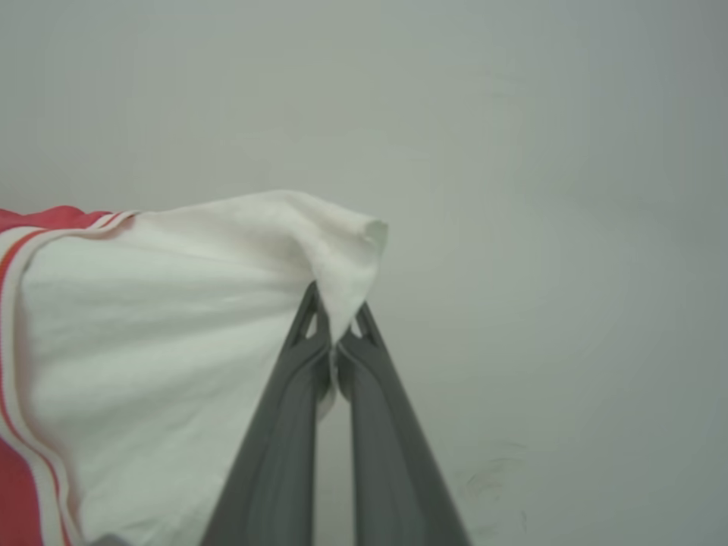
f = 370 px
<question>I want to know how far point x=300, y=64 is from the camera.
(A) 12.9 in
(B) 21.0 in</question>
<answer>A</answer>
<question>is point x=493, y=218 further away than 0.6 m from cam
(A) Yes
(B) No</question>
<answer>B</answer>
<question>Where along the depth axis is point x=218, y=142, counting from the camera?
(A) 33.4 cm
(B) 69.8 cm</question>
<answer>A</answer>
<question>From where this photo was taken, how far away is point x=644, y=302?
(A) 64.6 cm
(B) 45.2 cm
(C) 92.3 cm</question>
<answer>B</answer>
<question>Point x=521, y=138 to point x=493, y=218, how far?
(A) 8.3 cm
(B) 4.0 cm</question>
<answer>A</answer>
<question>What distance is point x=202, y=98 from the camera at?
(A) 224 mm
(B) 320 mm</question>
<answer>B</answer>
